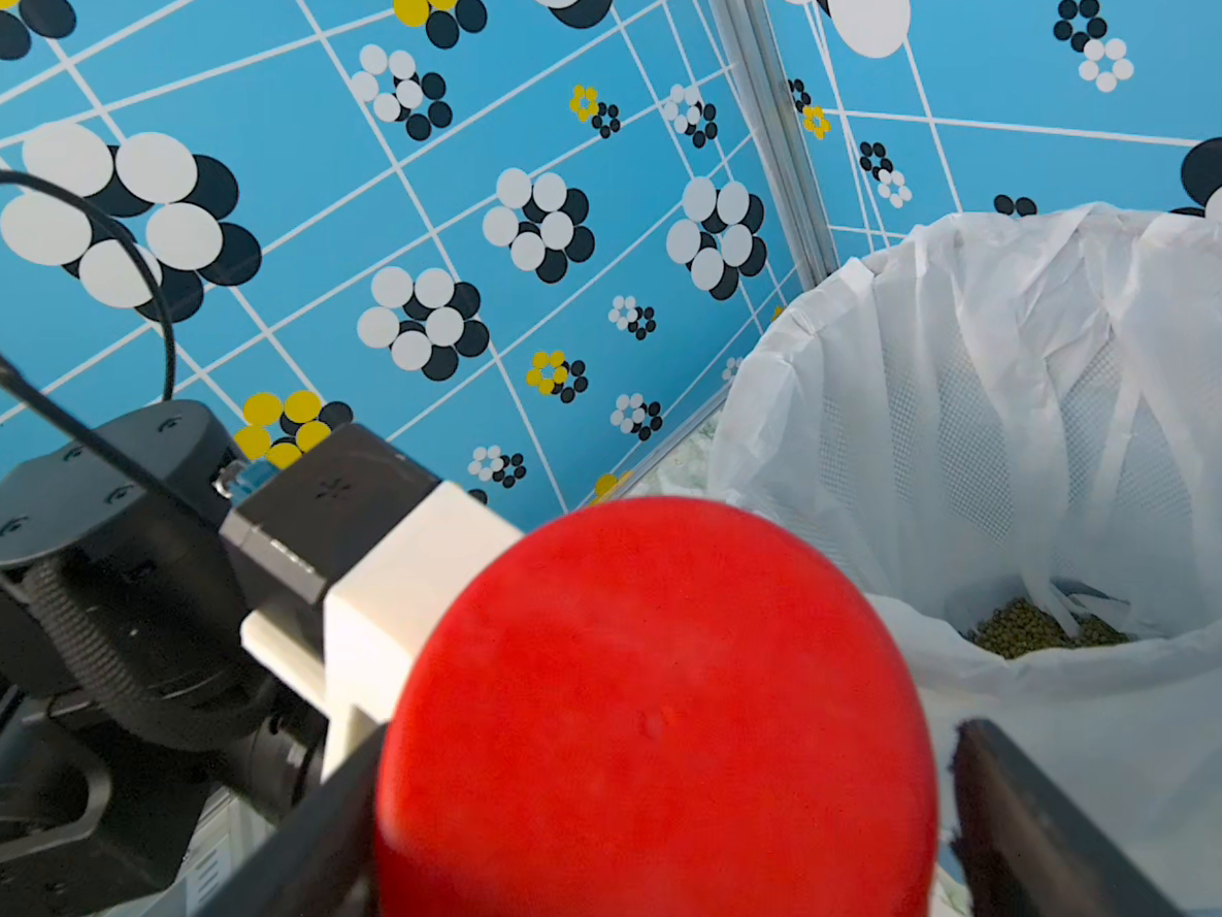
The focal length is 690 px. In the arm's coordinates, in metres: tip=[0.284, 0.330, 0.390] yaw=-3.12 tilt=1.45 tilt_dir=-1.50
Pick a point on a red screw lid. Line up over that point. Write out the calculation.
Red screw lid: at (655, 758)
Going straight down, the gripper lands at: (670, 760)
Offset right in the image ≈ 0.006 m (measured in the arm's xy plane; from this camera angle, the point appears left of the landing spot)
Offset up in the image ≈ -0.012 m
Image right, in the arm's axes = (cos(yaw), sin(yaw)) = (cos(-3.12), sin(-3.12)) = (-1.000, -0.022)
Image up, in the arm's axes = (-sin(yaw), cos(yaw)) = (0.022, -1.000)
Move = offset right × image right + offset up × image up = 0.006 × (-1.000, -0.022) + (-0.012) × (0.022, -1.000) = (-0.006, 0.012) m
New position = tip + move = (0.284, 0.330) + (-0.006, 0.012) = (0.278, 0.342) m
Distance to move = √((-0.006)² + 0.012²) = 0.013 m
Lined up before moving (within 0.02 m)? 0.013 < 0.02, so yes
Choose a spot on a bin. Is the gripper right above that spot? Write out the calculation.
Bin: at (1083, 361)
Going straight down, the gripper lands at: (670, 760)
Offset right in the image ≈ 0.159 m
Offset up in the image ≈ 0.246 m
Image right, in the arm's axes = (cos(yaw), sin(yaw)) = (cos(-3.12), sin(-3.12)) = (-1.000, -0.022)
Image up, in the arm's axes = (-sin(yaw), cos(yaw)) = (0.022, -1.000)
Move = offset right × image right + offset up × image up = 0.159 × (-1.000, -0.022) + 0.246 × (0.022, -1.000) = (-0.154, -0.249) m
New position = tip + move = (0.284, 0.330) + (-0.154, -0.249) = (0.130, 0.081) m
Distance to move = √((-0.154)² + (-0.249)²) = 0.293 m
Lined up (within 0.02 m)? 0.293 ≥ 0.02, so no
